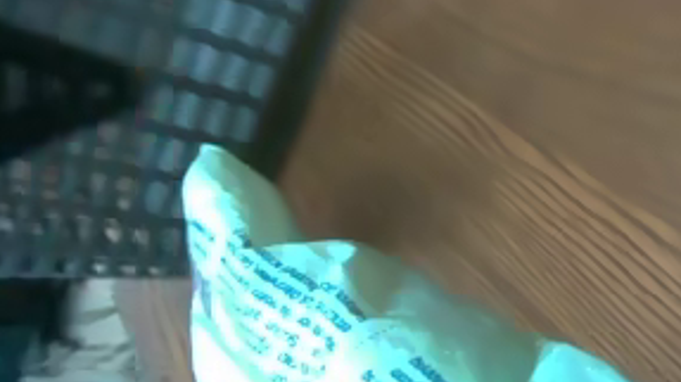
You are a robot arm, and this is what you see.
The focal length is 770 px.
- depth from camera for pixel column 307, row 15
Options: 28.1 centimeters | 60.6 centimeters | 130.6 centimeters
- 60.6 centimeters
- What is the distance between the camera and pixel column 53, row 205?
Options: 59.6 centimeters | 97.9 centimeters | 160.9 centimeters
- 59.6 centimeters
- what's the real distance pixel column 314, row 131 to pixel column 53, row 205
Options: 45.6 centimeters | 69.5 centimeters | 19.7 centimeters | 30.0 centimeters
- 19.7 centimeters
